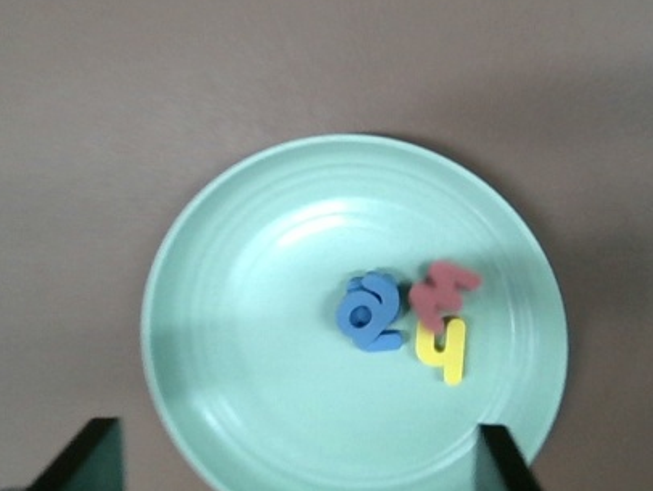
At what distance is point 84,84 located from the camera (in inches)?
12.47

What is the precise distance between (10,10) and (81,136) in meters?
0.073

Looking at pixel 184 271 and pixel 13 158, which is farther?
pixel 13 158

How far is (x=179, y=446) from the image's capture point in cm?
34.5

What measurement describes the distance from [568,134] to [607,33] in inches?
1.90

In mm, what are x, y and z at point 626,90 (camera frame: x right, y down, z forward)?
(138, -71, 279)

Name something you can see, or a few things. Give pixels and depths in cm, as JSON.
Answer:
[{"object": "blue round a-like letter", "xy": [370, 313], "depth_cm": 30.1}]

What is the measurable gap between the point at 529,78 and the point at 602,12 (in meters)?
0.043

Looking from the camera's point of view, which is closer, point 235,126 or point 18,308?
point 235,126

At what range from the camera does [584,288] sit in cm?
29.8

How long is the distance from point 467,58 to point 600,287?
0.126 m

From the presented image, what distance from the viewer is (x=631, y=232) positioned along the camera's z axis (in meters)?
0.290

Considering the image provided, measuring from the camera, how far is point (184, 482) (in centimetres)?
34.9

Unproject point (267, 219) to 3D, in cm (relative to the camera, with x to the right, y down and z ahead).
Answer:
(-2.9, -1.3, 30.6)

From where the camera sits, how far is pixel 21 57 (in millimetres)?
319

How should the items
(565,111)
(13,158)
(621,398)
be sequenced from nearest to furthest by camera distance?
(565,111) < (621,398) < (13,158)

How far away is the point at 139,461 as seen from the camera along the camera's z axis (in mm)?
350

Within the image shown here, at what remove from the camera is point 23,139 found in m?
0.327
